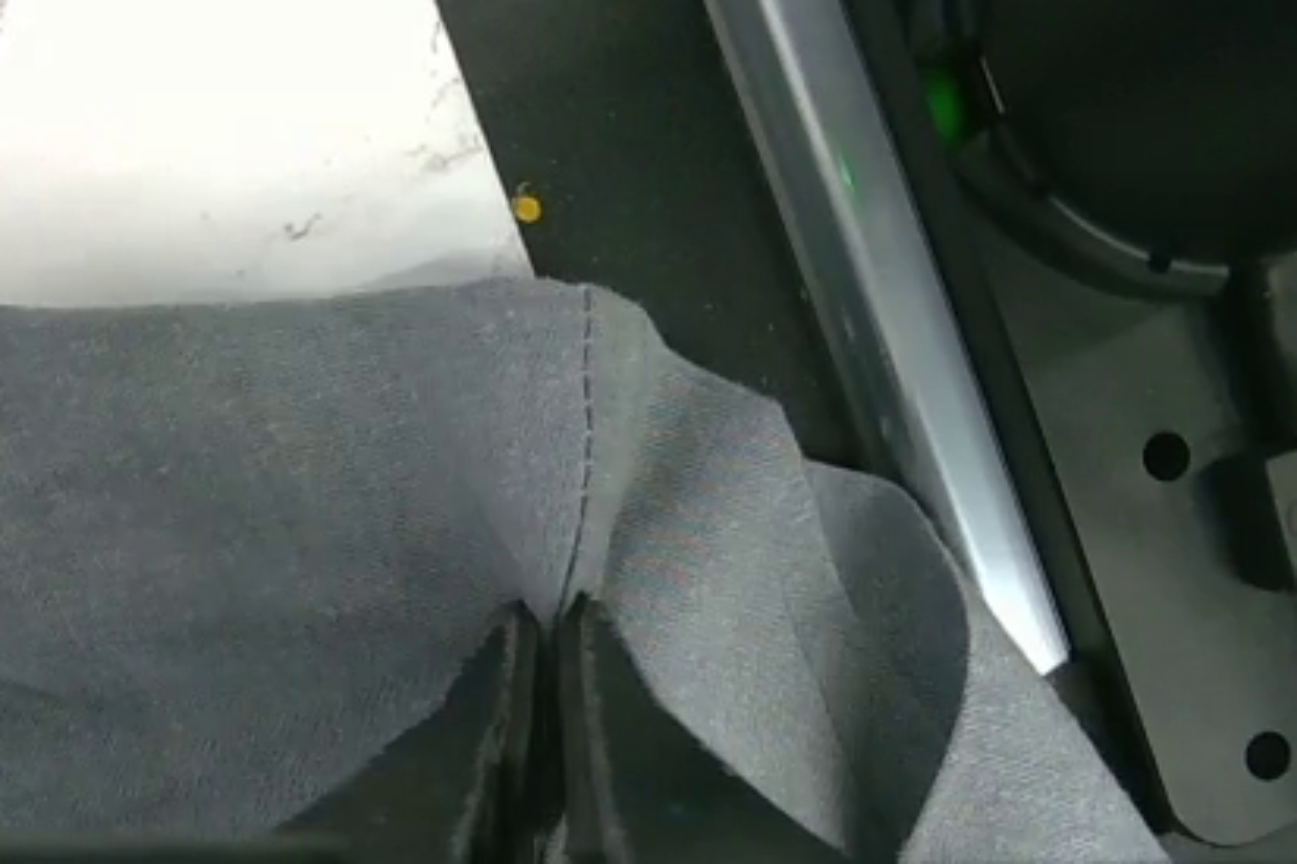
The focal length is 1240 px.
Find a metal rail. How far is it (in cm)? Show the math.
Pixel: (827, 193)
Opposite edges: (781, 213), (902, 170)
Span in pixels = √((902 − 781)² + (213 − 170)²) = 128 px
Physical span ≈ 1.6 cm
Depth = focal length × physical span ÷ span in pixels = 1240 × 1.6 ÷ 128 = 15.5 cm
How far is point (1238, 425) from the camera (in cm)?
15.7
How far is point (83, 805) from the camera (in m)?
0.143
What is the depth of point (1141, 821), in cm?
15.2
